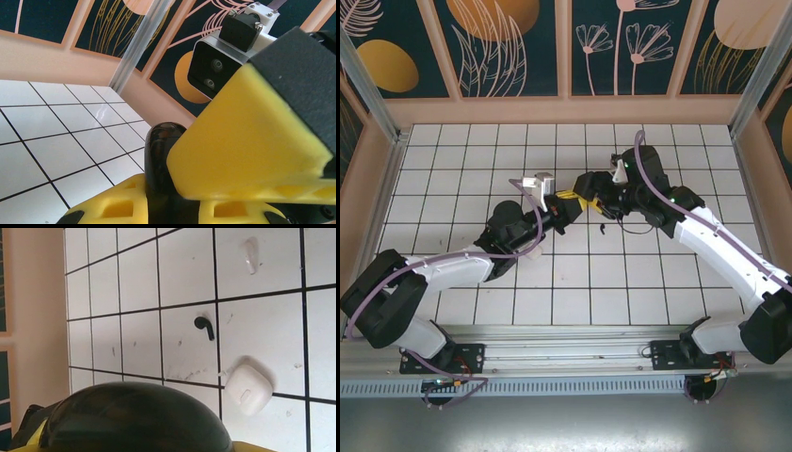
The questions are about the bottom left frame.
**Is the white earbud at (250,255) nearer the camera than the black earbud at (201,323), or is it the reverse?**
The white earbud

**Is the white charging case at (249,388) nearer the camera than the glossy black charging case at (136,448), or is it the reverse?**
The glossy black charging case

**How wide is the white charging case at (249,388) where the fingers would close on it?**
4.7 centimeters

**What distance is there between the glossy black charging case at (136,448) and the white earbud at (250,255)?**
31.3 centimeters

